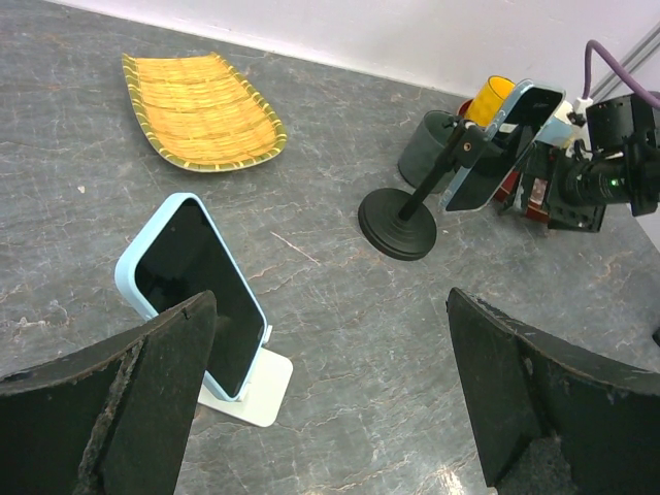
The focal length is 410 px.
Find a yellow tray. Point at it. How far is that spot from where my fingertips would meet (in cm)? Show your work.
Where the fingertips would meet: pixel (331, 299), depth ~ 14.9 cm
Yellow tray: pixel (204, 119), depth ~ 52.0 cm
Forward = object depth - fingertip depth = 52.0 - 14.9 = 37.1 cm
Right of the fingertips ~ -16.8 cm
Down from the fingertips ~ -18.7 cm
Straight-line distance = sqrt(forward**2 + right**2 + down**2) = sqrt(37.1**2 + (-16.8)**2 + (-18.7)**2) = 44.8 cm
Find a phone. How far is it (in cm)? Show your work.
Pixel: (530, 105)
Edge pixels: (459, 209), (543, 86)
Apparent size = sqrt((543 - 459)**2 + (209 - 86)**2) = 149 px
Physical size ~ 14.3 cm
Distance from the camera = focal length * physical size / apparent size = 410 * 14.3 / 149 = 39.3 cm
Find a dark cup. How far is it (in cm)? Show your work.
Pixel: (431, 134)
Edge pixels: (406, 180), (444, 112)
Apparent size = sqrt((444 - 406)**2 + (180 - 112)**2) = 78 px
Physical size ~ 11.2 cm
Distance from the camera = focal length * physical size / apparent size = 410 * 11.2 / 78 = 58.9 cm
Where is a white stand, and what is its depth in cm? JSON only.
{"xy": [258, 407], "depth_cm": 35.2}
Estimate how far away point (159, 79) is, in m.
0.51
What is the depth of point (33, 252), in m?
0.36
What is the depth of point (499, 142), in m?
0.38
